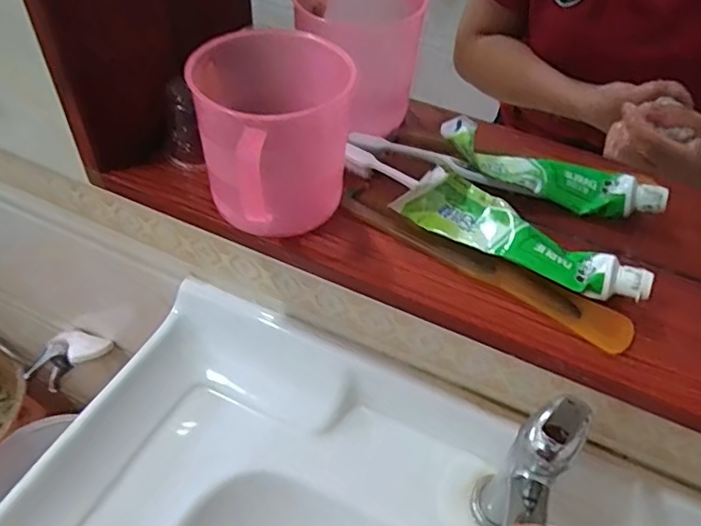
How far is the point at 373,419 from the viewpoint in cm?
61.4

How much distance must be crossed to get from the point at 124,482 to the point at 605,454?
45.3cm

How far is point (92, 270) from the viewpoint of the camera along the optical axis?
114.7 centimetres

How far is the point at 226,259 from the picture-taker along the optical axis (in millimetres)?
609

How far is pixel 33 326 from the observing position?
1.195 meters

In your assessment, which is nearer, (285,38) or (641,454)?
(285,38)

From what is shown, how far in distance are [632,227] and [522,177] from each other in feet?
0.274

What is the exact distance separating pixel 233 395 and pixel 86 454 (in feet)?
0.478

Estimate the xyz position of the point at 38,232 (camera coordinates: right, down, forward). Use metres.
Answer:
(-0.572, -0.057, 1.067)

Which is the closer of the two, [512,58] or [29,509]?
[29,509]

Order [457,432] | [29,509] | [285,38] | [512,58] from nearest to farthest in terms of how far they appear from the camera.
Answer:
[285,38], [29,509], [457,432], [512,58]

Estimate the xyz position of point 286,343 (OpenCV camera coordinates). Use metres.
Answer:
(-0.069, 0.087, 0.627)

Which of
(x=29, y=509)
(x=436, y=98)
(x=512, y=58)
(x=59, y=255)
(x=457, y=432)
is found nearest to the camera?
(x=29, y=509)

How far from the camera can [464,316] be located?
345 millimetres

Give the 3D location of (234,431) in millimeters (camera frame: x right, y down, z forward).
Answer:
(-119, 172, 596)

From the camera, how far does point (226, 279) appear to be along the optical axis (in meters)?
0.629

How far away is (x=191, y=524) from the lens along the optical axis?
0.554 m

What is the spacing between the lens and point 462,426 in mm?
601

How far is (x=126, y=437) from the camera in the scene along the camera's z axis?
579 millimetres

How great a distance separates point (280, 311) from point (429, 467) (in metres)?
0.223

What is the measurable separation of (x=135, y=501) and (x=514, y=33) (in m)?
0.695

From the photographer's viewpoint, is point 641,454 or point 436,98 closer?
point 641,454

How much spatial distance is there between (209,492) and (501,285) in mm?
381
